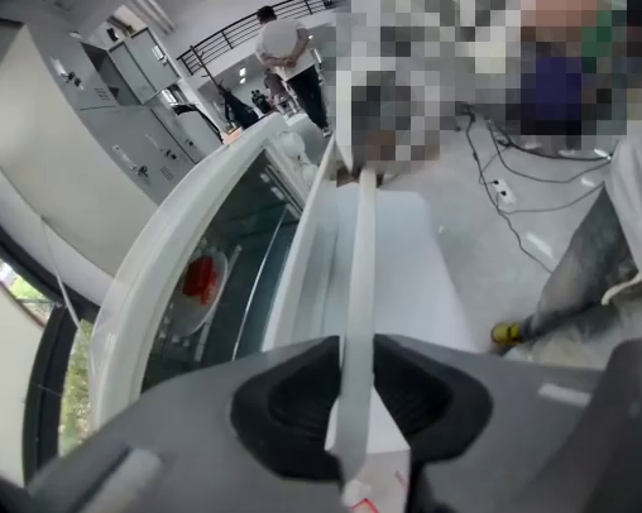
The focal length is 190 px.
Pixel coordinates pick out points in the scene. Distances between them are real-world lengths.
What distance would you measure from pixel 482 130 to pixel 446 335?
2.250 m

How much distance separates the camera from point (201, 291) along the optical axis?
0.943 feet

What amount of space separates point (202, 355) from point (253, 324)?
0.134m

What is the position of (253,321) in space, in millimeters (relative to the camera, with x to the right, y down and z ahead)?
(-109, 104, 297)

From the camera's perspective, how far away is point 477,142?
4.051 ft

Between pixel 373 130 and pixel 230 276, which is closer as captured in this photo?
pixel 373 130

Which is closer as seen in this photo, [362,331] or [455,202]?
[362,331]

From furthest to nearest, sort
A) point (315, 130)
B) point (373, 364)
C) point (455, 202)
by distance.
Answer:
point (315, 130)
point (455, 202)
point (373, 364)

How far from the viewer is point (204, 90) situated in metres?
4.319

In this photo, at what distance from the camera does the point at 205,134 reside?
4.120 ft

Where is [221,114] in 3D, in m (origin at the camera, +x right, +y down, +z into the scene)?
(-3.353, -4.455, 5.002)

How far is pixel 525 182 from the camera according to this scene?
2.636ft

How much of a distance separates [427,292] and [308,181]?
0.261 m

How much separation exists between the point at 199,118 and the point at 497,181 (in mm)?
2365

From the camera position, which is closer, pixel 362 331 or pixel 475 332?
pixel 362 331

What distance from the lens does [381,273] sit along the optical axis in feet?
1.053

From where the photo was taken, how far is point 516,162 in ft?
2.992

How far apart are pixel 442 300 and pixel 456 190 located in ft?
4.116

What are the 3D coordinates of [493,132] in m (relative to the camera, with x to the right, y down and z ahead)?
(1.643, -1.212, 1.176)

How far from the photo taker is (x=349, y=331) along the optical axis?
10.3 centimetres

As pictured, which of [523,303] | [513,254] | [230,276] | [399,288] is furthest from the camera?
[513,254]

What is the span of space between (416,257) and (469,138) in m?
1.954

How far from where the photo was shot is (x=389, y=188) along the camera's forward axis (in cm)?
143.8
